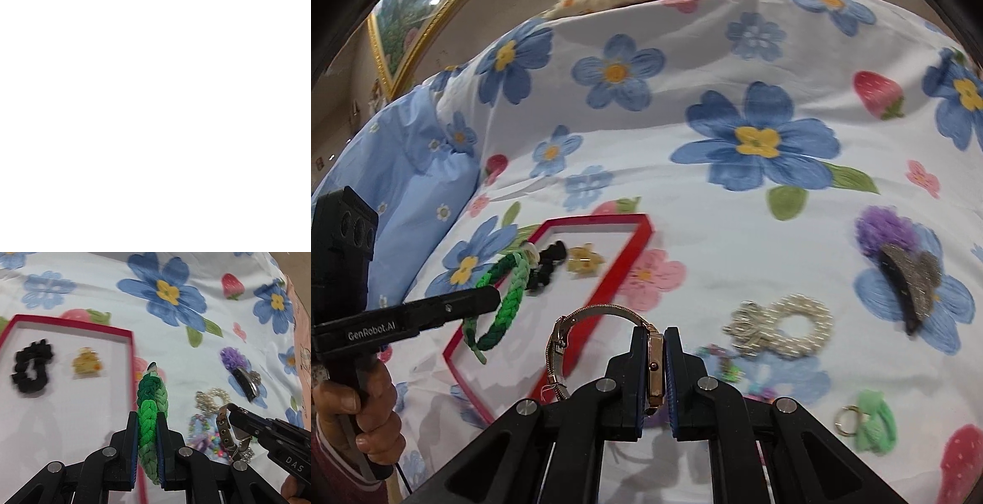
<question>Distance of the black scrunchie at (31, 367) relative to the green braid at (151, 410)? No need to be exact.</question>
<answer>190 mm</answer>
<question>Give me the range from the camera to the green braid at (151, 410). No need to be exact.</question>
<answer>111 mm</answer>
<question>Say how much deeper pixel (187, 301) sits than the black scrunchie at (31, 367). No need to be exact.</question>
<answer>293 mm</answer>
<question>how far is it the yellow clip at (86, 363) to pixel (55, 311)
No need to be exact.</question>
<answer>142 mm</answer>
<question>Let me know how far beyond pixel (288, 459) the yellow clip at (86, 363) sits along the viewing direction. No need to be exact.</question>
<answer>118 mm</answer>
<question>Next: pixel (9, 460) or pixel (55, 311), which is closer to the camera?</question>
<answer>pixel (9, 460)</answer>
